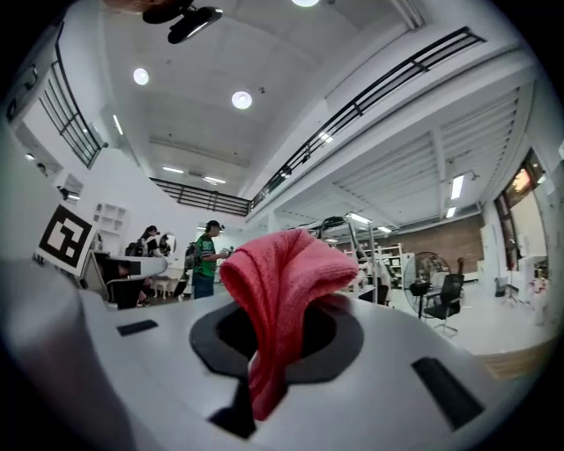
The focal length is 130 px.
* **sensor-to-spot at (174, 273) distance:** 7.7 feet
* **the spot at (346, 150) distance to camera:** 5.4 feet
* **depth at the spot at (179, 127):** 12.7 feet
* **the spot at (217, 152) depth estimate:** 18.2 feet
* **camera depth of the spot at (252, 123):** 13.7 feet
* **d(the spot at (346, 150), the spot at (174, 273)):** 13.1 feet
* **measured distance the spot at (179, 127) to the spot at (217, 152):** 6.7 feet
